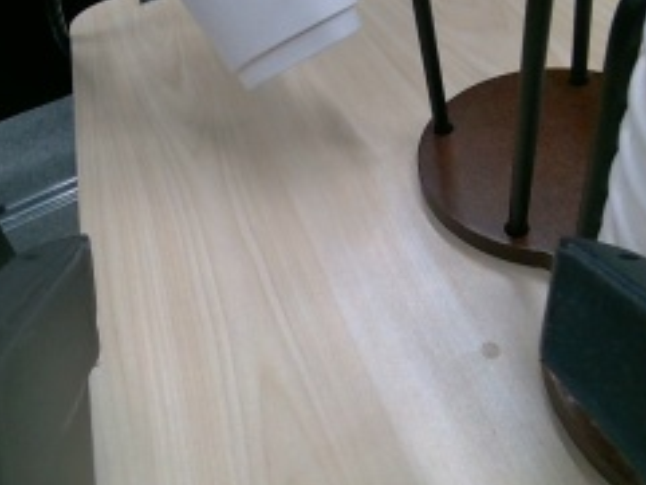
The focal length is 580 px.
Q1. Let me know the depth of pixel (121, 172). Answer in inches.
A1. Roughly 12.6 inches

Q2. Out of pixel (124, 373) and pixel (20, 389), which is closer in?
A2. Pixel (20, 389)

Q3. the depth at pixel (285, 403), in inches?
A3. Roughly 8.5 inches

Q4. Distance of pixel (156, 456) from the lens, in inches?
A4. Roughly 8.3 inches

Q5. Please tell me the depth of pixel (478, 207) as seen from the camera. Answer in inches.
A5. Roughly 9.4 inches

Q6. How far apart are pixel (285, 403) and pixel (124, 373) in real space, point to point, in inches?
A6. Roughly 2.8 inches

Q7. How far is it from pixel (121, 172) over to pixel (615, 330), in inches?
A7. Roughly 11.2 inches

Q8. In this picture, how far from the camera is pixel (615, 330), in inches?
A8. Roughly 3.3 inches

